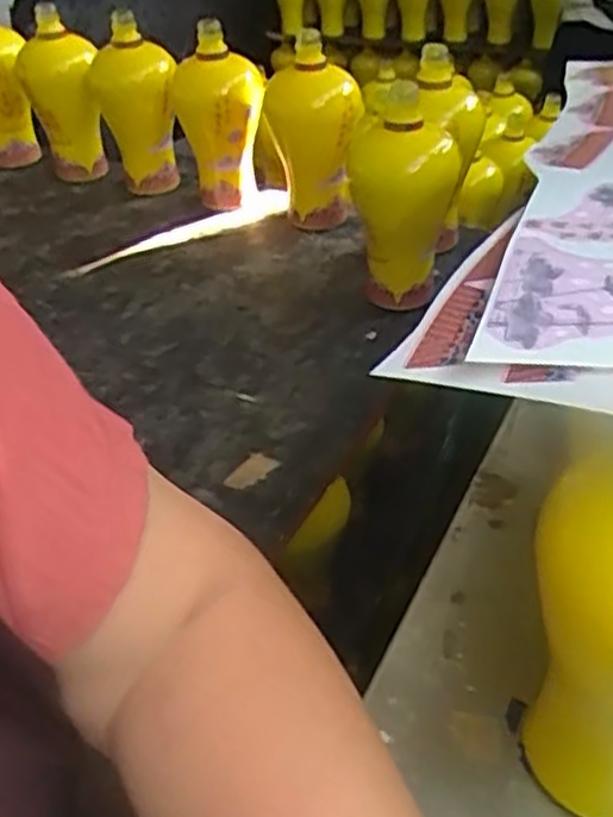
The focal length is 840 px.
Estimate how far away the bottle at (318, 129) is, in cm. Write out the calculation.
Opposite edges: (320, 33), (293, 223)
Physical size ≈ 20.6 cm
Size in the image = √((320 - 293)² + (223 - 33)²) = 192 px
Distance = focal length · physical size / size in the image = 840 · 20.6 / 192 = 90.1 cm
